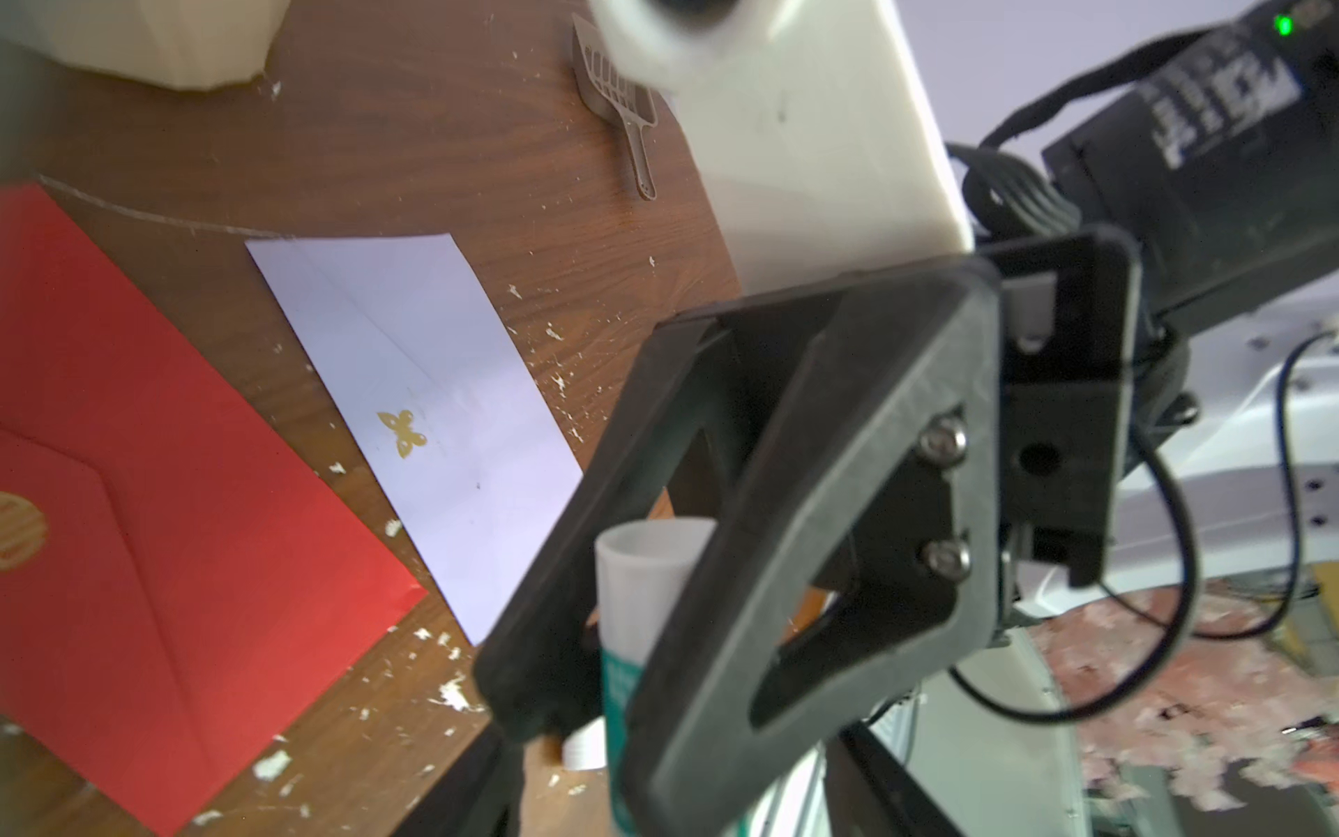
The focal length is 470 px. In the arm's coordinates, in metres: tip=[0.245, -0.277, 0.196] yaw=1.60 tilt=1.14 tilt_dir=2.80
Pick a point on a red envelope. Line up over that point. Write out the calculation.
Red envelope: pixel (202, 591)
Spot straight below the gripper: (427, 742)
Error right in the picture ≈ -0.097 m
Error up in the picture ≈ 0.046 m
Picture right, in the arm's axes = (cos(yaw), sin(yaw)) = (cos(1.60), sin(1.60)) = (-0.029, 1.000)
Picture up, in the arm's axes = (-sin(yaw), cos(yaw)) = (-1.000, -0.029)
Move = error right × picture right + error up × picture up = -0.097 × (-0.029, 1.000) + 0.046 × (-1.000, -0.029) = (-0.043, -0.098) m
New position = tip + move = (0.245, -0.277) + (-0.043, -0.098) = (0.202, -0.375) m
Length of the move = √((-0.043)² + (-0.098)²) = 0.107 m
Lined up already (within 0.02 m)? 0.107 ≥ 0.02, so no
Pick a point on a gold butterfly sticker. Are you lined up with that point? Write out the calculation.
Gold butterfly sticker: pixel (402, 423)
Spot straight below the gripper: (427, 742)
Error right in the picture ≈ -0.050 m
Error up in the picture ≈ 0.138 m
Picture right, in the arm's axes = (cos(yaw), sin(yaw)) = (cos(1.60), sin(1.60)) = (-0.029, 1.000)
Picture up, in the arm's axes = (-sin(yaw), cos(yaw)) = (-1.000, -0.029)
Move = error right × picture right + error up × picture up = -0.050 × (-0.029, 1.000) + 0.138 × (-1.000, -0.029) = (-0.137, -0.054) m
New position = tip + move = (0.245, -0.277) + (-0.137, -0.054) = (0.108, -0.331) m
Length of the move = √((-0.137)² + (-0.054)²) = 0.147 m
Lined up (within 0.02 m)? 0.147 ≥ 0.02, so no
